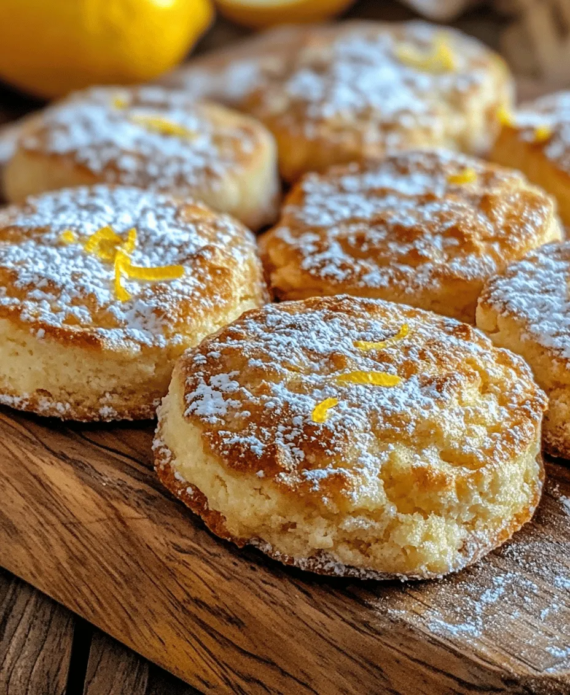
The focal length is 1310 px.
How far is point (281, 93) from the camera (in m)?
0.36
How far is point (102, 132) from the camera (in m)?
0.33
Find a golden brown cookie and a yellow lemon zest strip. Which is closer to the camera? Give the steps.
Golden brown cookie: at (354, 438), depth ≈ 22.2 cm
Yellow lemon zest strip: at (163, 126), depth ≈ 32.6 cm
Depths: 22.2 < 32.6
Answer: golden brown cookie
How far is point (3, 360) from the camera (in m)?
0.25
